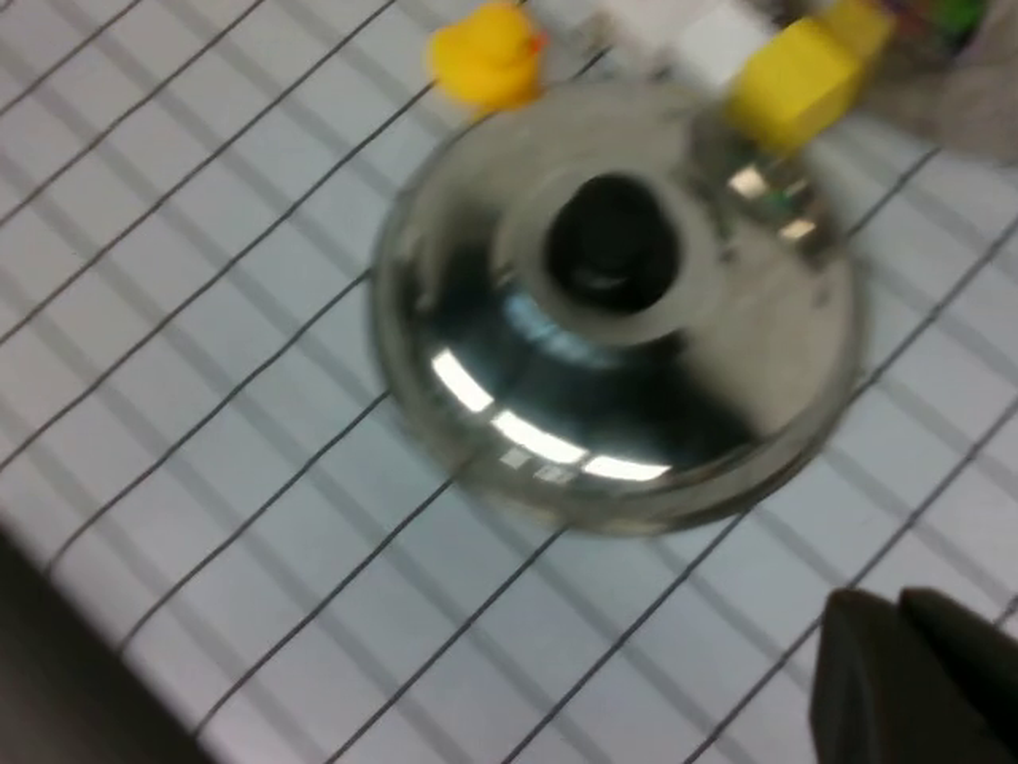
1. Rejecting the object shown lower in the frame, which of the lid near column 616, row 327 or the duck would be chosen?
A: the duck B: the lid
A
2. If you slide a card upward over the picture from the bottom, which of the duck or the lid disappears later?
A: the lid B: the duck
B
